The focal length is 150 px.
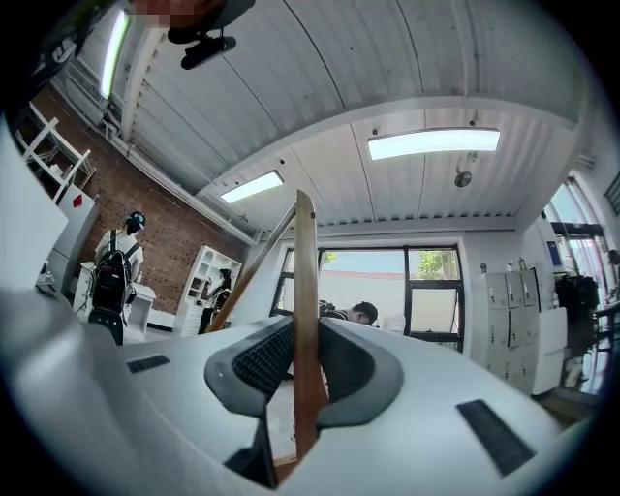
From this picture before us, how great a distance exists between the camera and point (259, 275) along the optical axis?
3.701m

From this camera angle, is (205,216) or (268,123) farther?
(205,216)

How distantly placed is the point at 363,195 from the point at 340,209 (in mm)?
550

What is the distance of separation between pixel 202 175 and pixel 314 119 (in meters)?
2.132

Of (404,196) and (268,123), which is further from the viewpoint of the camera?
(404,196)

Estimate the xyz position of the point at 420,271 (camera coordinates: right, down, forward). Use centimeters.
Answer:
(210.4, 48.0, 227.1)

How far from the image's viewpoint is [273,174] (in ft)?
5.603

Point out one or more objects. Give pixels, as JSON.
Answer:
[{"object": "hanger", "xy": [305, 282]}]

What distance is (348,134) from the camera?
138.8 cm

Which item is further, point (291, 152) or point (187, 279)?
point (187, 279)

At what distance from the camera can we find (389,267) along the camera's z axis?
258.0 cm

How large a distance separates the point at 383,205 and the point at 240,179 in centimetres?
253.0

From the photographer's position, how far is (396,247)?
2655 mm

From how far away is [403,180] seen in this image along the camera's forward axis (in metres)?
1.726

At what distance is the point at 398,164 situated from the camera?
5.031 ft

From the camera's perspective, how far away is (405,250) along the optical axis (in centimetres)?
253.0

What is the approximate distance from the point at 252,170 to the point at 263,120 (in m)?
0.875

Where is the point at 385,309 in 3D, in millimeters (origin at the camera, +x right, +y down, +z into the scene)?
(1407, 1140, 2313)
